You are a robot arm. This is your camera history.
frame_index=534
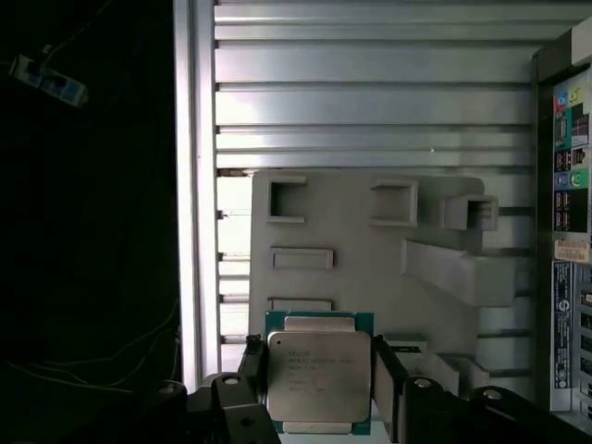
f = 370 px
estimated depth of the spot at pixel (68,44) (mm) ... 1131
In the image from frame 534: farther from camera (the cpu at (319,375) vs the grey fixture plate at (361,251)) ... grey fixture plate
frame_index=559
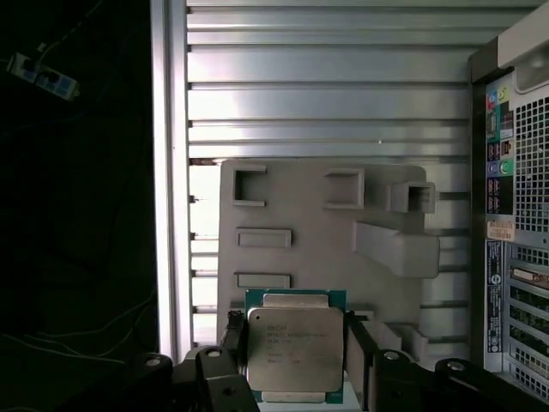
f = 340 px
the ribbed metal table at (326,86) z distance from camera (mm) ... 360
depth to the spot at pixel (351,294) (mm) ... 363
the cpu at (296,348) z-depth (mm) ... 148
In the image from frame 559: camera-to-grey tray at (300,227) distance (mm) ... 358
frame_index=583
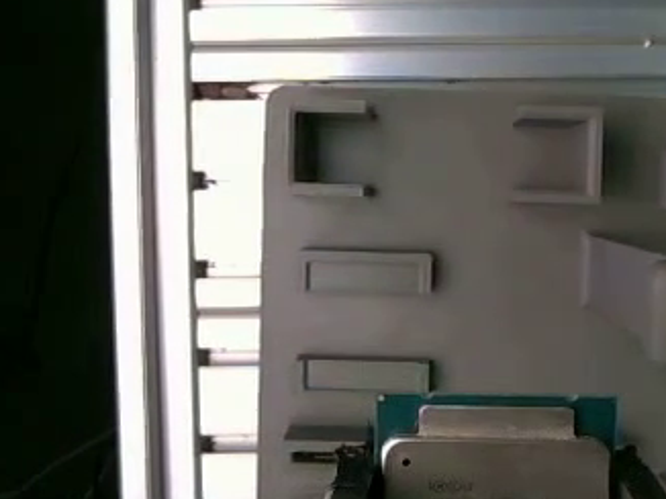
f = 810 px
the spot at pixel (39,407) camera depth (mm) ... 1273
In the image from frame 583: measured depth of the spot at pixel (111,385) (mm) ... 1253
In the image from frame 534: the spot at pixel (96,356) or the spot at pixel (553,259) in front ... spot at pixel (553,259)
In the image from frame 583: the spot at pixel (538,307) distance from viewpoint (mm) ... 352
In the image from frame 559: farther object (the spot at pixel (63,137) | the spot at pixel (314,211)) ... spot at pixel (63,137)
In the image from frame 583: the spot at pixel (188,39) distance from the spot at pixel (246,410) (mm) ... 169
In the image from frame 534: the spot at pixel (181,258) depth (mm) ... 346
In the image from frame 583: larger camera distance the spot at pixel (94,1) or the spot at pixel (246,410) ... spot at pixel (94,1)
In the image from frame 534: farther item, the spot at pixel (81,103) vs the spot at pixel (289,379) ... spot at pixel (81,103)
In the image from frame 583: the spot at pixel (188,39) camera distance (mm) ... 370
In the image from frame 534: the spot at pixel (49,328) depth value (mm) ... 1175
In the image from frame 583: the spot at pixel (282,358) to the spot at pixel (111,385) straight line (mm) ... 947
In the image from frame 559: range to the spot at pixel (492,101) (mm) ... 334
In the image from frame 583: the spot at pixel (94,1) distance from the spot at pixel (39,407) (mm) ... 602
